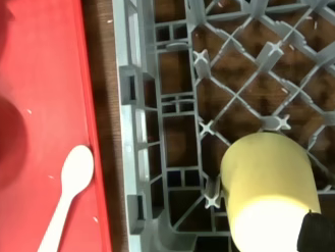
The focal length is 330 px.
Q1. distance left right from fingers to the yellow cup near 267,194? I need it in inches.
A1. About 3.2 in to the right.

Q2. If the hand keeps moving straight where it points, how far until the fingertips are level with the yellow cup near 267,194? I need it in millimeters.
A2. About 99 mm, forward only.

